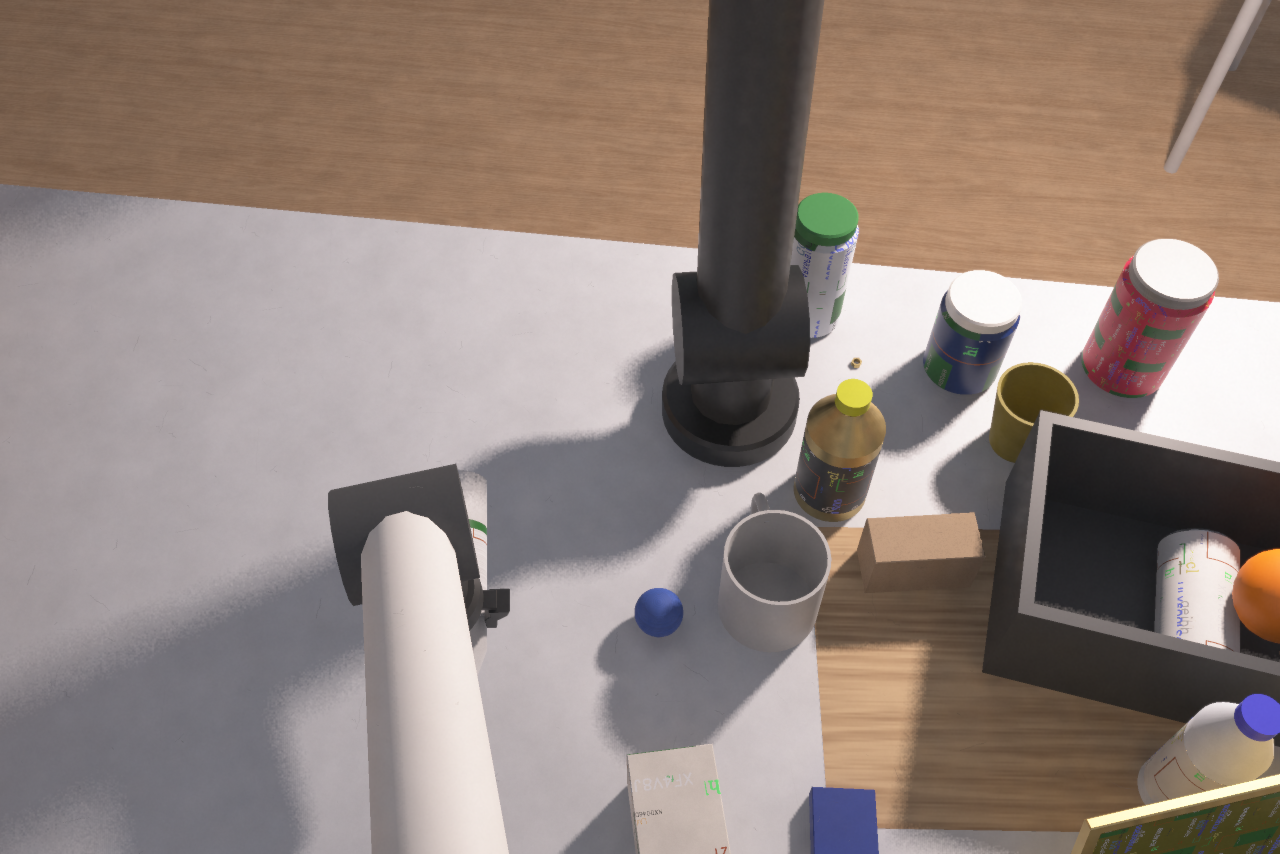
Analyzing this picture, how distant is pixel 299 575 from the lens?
3.585ft

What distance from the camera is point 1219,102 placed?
2595mm

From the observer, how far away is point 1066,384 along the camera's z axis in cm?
112.1

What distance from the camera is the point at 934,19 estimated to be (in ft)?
9.03

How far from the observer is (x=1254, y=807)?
2.633 feet

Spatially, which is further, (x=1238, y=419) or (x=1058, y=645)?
(x=1238, y=419)

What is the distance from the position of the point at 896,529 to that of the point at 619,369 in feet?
1.09

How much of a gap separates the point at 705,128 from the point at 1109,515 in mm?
544

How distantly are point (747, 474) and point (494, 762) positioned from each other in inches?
14.11

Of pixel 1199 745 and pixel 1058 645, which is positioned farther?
pixel 1058 645

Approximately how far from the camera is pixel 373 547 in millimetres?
677

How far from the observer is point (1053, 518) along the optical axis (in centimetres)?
112.2

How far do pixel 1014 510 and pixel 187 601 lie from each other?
29.19 inches

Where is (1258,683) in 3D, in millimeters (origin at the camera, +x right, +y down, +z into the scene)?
(478, 198, 929)

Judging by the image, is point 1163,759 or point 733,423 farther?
point 733,423

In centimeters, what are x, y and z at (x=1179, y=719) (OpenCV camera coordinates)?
(45.4, 24.6, 101.2)

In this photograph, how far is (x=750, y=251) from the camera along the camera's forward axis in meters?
0.96
